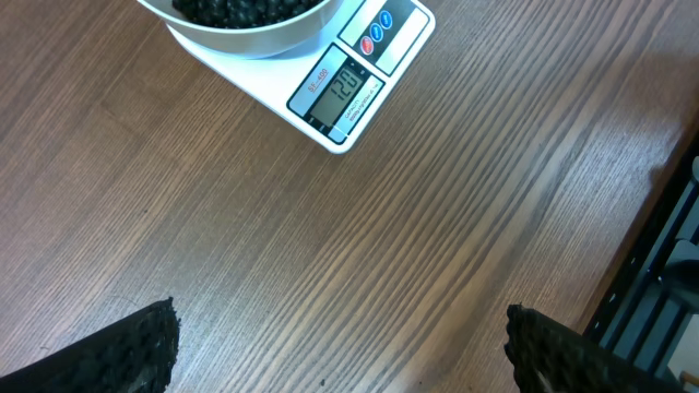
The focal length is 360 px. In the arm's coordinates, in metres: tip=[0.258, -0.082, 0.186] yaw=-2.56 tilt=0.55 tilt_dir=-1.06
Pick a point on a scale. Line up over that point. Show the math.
Scale: at (323, 83)
Where the gripper would land: (338, 261)
Gap right in the image: about -0.015 m
Gap up in the image: about 0.144 m
Image right, in the arm's axes = (cos(yaw), sin(yaw)) = (cos(-2.56), sin(-2.56)) = (-0.836, -0.549)
Image up, in the arm's axes = (-sin(yaw), cos(yaw)) = (0.549, -0.836)
Move = gap right * image right + gap up * image up = -0.015 * (-0.836, -0.549) + 0.144 * (0.549, -0.836) = (0.092, -0.112) m
New position = tip + move = (0.258, -0.082) + (0.092, -0.112) = (0.350, -0.194) m
Distance to move = sqrt(0.092^2 + (-0.112)^2) = 0.145 m
Lined up before moving (within 0.02 m)? 0.145 >= 0.02, so no
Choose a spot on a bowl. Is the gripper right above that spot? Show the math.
Bowl: at (256, 43)
Where the gripper would land: (338, 261)
Gap right in the image: about -0.054 m
Gap up in the image: about 0.140 m
Image right, in the arm's axes = (cos(yaw), sin(yaw)) = (cos(-2.56), sin(-2.56)) = (-0.836, -0.549)
Image up, in the arm's axes = (-sin(yaw), cos(yaw)) = (0.549, -0.836)
Move = gap right * image right + gap up * image up = -0.054 * (-0.836, -0.549) + 0.140 * (0.549, -0.836) = (0.122, -0.087) m
New position = tip + move = (0.258, -0.082) + (0.122, -0.087) = (0.380, -0.169) m
Distance to move = sqrt(0.122^2 + (-0.087)^2) = 0.150 m
Lined up (within 0.02 m)? 0.150 >= 0.02, so no
